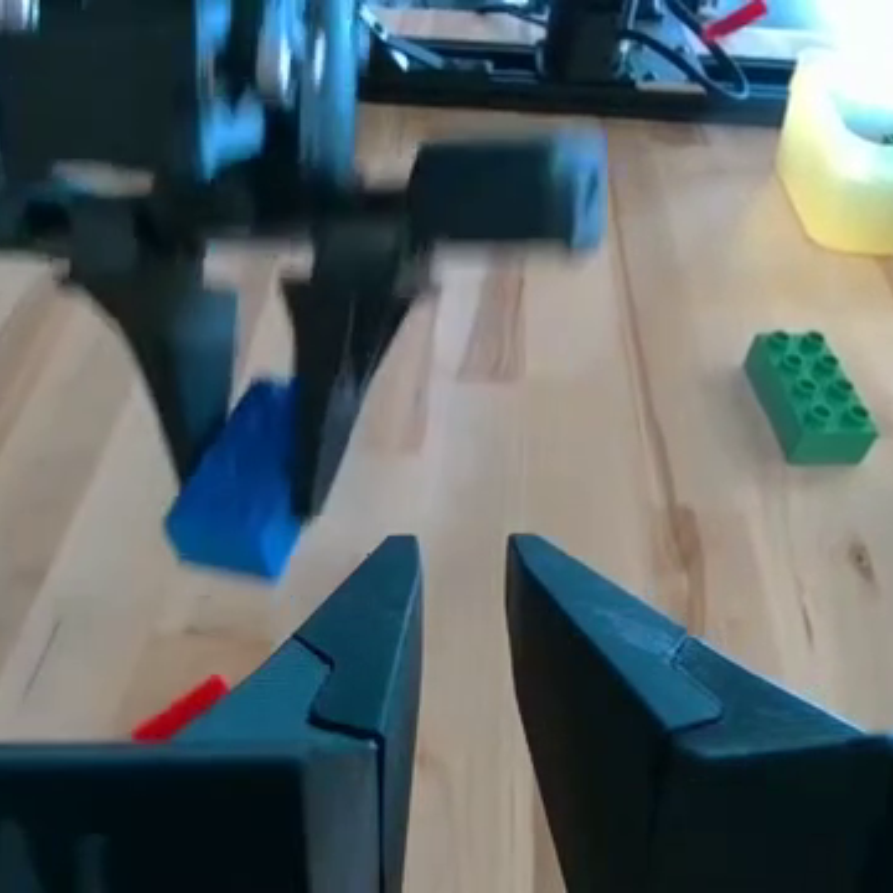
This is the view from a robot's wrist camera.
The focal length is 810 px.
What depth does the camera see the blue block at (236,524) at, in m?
about 0.220 m

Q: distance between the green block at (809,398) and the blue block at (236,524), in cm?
about 24.9 cm

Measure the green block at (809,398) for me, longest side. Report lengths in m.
about 0.063 m

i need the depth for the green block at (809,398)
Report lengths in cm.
about 33.8 cm

